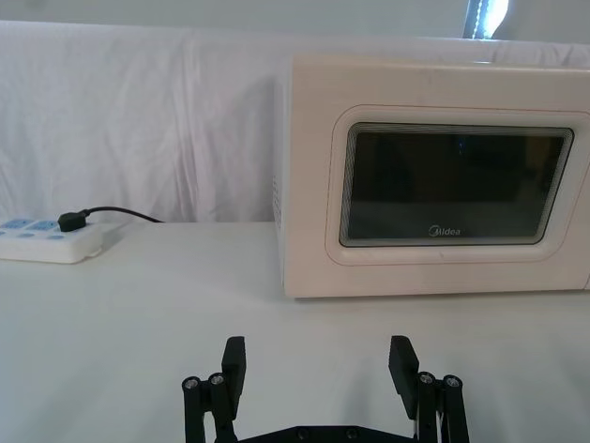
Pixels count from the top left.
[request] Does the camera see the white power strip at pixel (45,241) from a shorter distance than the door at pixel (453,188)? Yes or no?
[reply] no
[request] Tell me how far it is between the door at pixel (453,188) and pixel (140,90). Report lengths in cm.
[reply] roughly 51.2 centimeters
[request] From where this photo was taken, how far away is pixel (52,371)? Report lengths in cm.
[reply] roughly 31.0 centimeters
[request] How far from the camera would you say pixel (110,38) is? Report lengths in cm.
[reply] roughly 58.3 centimeters
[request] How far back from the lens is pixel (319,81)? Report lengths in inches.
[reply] roughly 12.4 inches
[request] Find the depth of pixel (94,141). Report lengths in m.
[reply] roughly 0.631 meters
